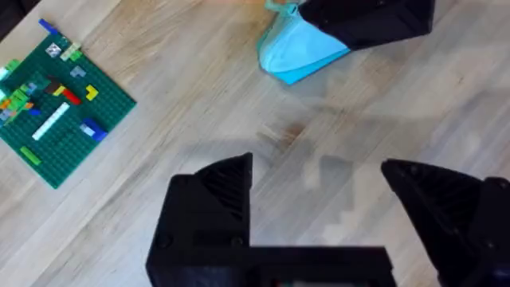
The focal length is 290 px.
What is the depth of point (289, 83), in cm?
39.5
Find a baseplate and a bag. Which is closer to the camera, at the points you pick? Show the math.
Baseplate: pixel (56, 119), depth ≈ 40.0 cm
Bag: pixel (299, 52), depth ≈ 35.9 cm
Comparison: 35.9 < 40.0
Closer to the camera: bag
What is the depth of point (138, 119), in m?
0.403
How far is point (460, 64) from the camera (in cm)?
40.9
